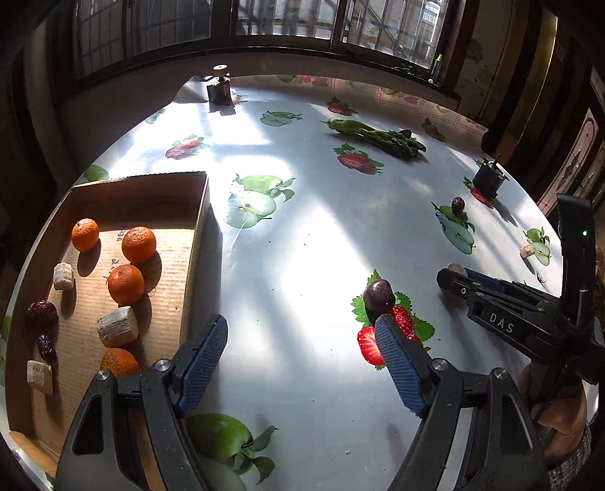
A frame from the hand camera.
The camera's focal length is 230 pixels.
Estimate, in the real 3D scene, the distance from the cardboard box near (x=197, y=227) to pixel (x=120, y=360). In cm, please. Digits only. 11.4
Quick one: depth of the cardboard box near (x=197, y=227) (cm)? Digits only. 16.4
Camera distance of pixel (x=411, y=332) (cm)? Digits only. 17.1
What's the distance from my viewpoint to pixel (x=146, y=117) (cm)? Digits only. 98.7
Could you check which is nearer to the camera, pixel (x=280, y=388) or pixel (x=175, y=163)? pixel (x=280, y=388)
